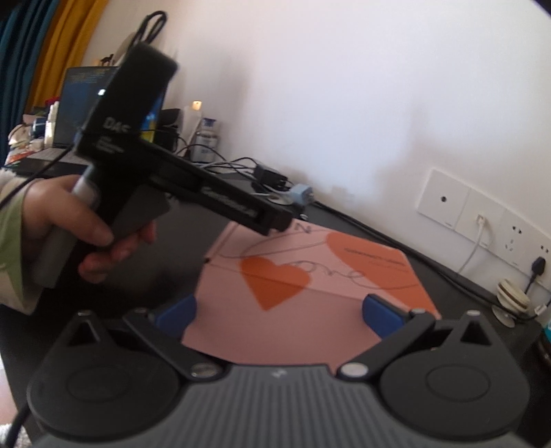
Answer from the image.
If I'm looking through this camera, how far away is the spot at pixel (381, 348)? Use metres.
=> Approximately 0.063 m
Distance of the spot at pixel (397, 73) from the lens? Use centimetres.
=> Approximately 39.4 cm
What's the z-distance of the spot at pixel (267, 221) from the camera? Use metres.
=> Approximately 0.157 m
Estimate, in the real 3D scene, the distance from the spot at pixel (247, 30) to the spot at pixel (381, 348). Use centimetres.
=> Approximately 79.1 cm
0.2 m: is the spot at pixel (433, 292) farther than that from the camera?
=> Yes
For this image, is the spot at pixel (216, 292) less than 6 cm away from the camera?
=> No
